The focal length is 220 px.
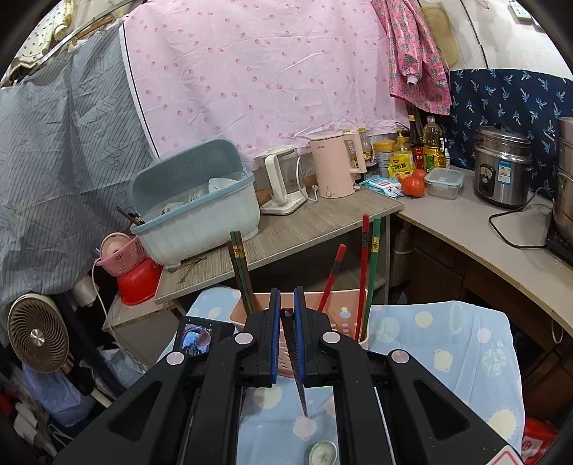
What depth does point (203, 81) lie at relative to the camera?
604 millimetres

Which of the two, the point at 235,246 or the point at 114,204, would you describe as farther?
the point at 114,204

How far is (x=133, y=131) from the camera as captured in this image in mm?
608

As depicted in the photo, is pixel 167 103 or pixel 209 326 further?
pixel 167 103

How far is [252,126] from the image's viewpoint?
0.751 metres

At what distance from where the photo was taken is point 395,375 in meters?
0.055

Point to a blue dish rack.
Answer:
(200,207)

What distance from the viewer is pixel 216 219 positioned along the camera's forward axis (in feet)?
1.968

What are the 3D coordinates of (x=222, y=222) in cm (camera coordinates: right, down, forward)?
(-18.5, -5.2, 61.3)

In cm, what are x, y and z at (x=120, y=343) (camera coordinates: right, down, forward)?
(-63.7, 39.3, 59.8)

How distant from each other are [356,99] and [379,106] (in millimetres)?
145

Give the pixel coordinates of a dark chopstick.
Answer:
[295,358]

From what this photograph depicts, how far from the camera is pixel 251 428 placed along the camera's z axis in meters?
0.254

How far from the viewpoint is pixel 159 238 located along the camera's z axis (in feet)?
1.848

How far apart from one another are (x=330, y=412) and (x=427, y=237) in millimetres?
689

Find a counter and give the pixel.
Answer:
(484,229)

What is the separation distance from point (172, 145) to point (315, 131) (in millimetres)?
577

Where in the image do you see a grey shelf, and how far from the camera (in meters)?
[287, 229], 0.682 meters

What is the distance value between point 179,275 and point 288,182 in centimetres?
47.9

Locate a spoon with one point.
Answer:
(322, 453)

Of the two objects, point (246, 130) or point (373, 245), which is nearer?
point (373, 245)

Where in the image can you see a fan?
(35,333)

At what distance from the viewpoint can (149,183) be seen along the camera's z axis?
0.644 meters
